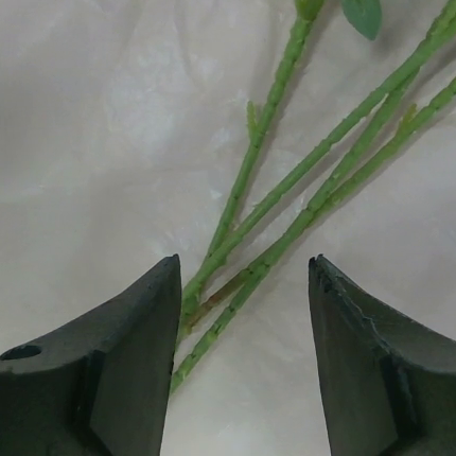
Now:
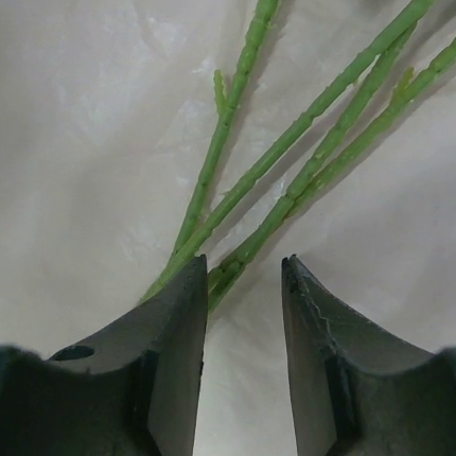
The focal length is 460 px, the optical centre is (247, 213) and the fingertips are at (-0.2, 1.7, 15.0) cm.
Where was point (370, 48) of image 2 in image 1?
[381, 87]
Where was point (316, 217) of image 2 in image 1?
[331, 229]
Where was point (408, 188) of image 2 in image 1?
[411, 205]
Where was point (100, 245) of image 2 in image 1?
[141, 248]
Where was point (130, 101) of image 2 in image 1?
[172, 124]
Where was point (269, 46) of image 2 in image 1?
[294, 82]
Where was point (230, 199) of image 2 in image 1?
[259, 211]
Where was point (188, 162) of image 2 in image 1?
[221, 178]
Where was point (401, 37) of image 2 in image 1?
[407, 79]
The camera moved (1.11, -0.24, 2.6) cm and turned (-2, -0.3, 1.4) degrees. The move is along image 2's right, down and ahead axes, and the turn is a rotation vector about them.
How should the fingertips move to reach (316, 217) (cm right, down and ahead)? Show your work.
Match in image 1: (331, 229)
Lens distortion: small
Without the rotation = (331, 229) rotated by (2, 0.3, -1.4) degrees = (334, 211)
Parallax in x = 334 - 316 = 18 px
Pixels from centre = 334 - 247 = 87 px
Depth = (focal length * move right - pixels from centre * move ahead) / parallax = (460 * 1.11 - 87 * 2.6) / 18 = (510.6 - 226.2) / 18 = 284.4 / 18 = 15.8 cm
Right of the camera = (x - centre x) * depth / focal length = (316 - 247) * 15.8 / 460 = 2.4 cm
Down from the camera = (y - centre y) * depth / focal length = (217 - 213) * 15.8 / 460 = 0.1 cm
From the fingertips = (right, down, depth) - fingertips = (2.4, 0.1, 15.8) - (-0.2, 1.7, 15.0) = (2.6, -1.6, 0.8) cm
Would the fingertips close on that exact spot? no
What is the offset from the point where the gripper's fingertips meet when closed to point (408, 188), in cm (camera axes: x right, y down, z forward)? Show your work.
Match in image 1: (411, 205)
Lens distortion: small
Without the rotation = (411, 205) rotated by (2, 0.3, -1.4) degrees = (414, 185)
Parallax in x = 414 - 408 = 6 px, too small to triangulate
Estimated depth ~ 15.6 cm
Right of the camera = (x - centre x) * depth / focal length = (408 - 247) * 15.6 / 460 = 5.5 cm
Down from the camera = (y - centre y) * depth / focal length = (188 - 213) * 15.6 / 460 = -0.8 cm
From the fingertips = (right, down, depth) - fingertips = (5.5, -0.8, 15.6) - (-0.2, 1.7, 15.0) = (5.7, -2.5, 0.6) cm
Would the fingertips close on that exact spot? no
